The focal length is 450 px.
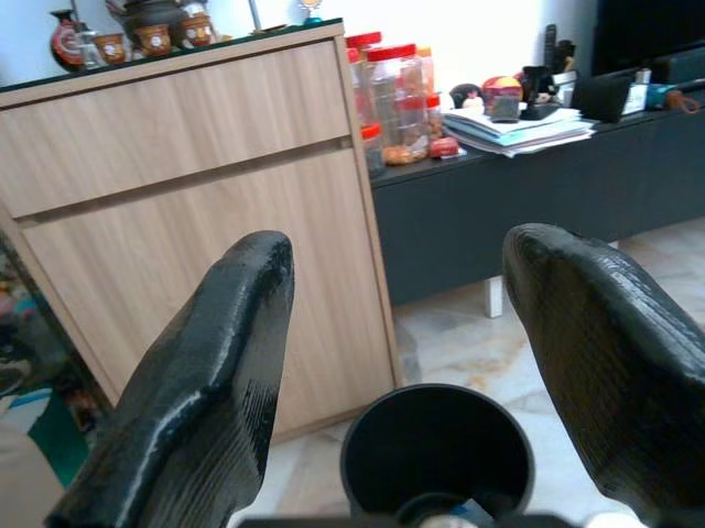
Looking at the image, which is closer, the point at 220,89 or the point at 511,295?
the point at 511,295

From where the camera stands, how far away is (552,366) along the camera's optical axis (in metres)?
0.08

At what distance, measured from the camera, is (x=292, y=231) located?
0.81 m

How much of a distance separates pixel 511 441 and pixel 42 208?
822 millimetres

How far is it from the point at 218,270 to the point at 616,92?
1.24m

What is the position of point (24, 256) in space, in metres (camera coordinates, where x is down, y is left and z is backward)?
(0.000, 0.520, -0.720)

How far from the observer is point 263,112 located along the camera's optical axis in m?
0.70

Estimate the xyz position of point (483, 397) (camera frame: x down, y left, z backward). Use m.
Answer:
(0.243, -0.230, -0.772)

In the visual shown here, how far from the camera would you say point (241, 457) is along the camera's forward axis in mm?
65

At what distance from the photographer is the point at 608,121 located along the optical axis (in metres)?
1.08

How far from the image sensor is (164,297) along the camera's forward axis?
0.80 m

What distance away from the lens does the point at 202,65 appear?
2.141 feet

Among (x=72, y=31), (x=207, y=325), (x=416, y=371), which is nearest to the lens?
(x=207, y=325)

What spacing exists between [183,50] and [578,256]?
771 mm

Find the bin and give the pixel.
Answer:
[434, 444]

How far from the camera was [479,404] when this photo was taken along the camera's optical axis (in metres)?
0.78

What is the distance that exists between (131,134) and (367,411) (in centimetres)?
58.6

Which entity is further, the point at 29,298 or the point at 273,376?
the point at 29,298
